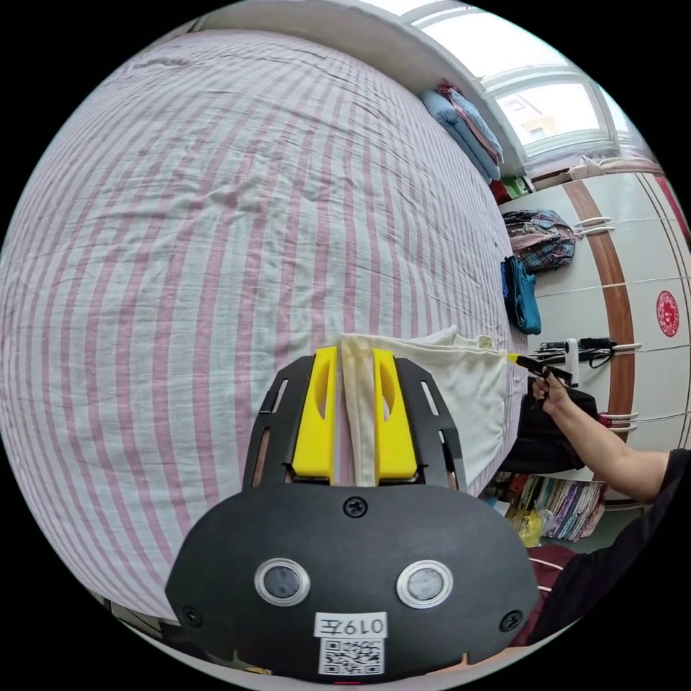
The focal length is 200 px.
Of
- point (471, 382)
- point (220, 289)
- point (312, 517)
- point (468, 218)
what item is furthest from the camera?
point (468, 218)

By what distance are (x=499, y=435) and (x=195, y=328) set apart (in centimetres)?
70.5

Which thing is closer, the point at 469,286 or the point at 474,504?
the point at 474,504

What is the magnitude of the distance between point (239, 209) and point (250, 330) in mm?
128

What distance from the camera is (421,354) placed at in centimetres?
25.3

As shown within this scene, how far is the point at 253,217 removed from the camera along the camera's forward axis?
0.549 feet

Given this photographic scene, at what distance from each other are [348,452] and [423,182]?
1.740 feet

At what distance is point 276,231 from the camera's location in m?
0.180

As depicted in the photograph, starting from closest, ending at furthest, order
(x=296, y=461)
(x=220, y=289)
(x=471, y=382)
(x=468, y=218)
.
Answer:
(x=296, y=461) → (x=220, y=289) → (x=471, y=382) → (x=468, y=218)

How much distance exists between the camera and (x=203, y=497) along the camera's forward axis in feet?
0.409

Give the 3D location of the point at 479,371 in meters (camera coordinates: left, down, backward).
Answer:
(-0.290, 0.049, -0.387)

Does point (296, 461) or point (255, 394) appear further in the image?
point (255, 394)

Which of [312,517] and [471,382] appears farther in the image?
[471,382]

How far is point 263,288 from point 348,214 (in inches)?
5.97

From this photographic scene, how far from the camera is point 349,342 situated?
19.9cm

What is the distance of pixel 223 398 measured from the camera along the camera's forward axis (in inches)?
5.75

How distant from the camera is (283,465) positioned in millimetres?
62

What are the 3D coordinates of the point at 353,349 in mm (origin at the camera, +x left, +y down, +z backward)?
(-6, 0, -200)

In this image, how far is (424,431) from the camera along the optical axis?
7.3cm

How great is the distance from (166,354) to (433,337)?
0.996 ft

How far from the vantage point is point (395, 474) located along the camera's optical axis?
0.060 meters

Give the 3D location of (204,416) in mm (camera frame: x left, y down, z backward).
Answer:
(117, 55, -135)

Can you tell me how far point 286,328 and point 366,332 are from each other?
91 millimetres
